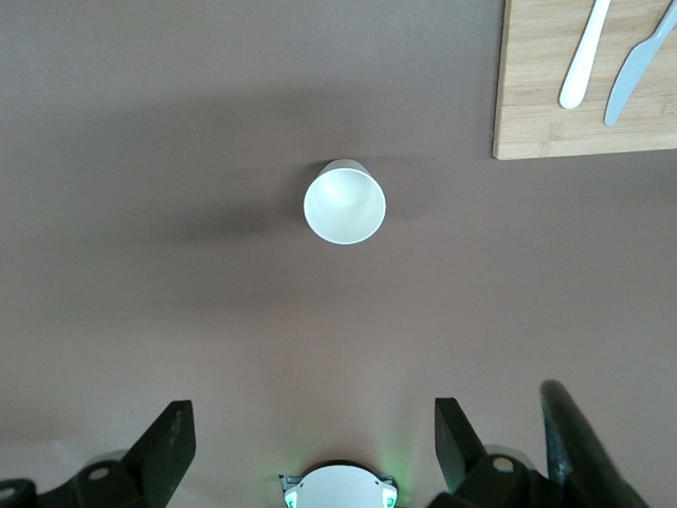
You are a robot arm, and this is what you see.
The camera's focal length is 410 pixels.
What distance separates the point at (17, 50) from the camera?
A. 16 inches
B. 29 inches
Answer: A
Given the point at (431, 85) and the point at (405, 352), return the one farther from the camera.
A. the point at (405, 352)
B. the point at (431, 85)
Answer: A
For this image, determine the depth of the point at (370, 384).
A. 43 inches
B. 23 inches
Answer: B
Estimate the camera's range to the point at (354, 36).
A. 15 inches
B. 7 inches
Answer: A
What distance separates the point at (616, 425) from the camera?
A. 24 inches
B. 12 inches
C. 6 inches
Answer: A
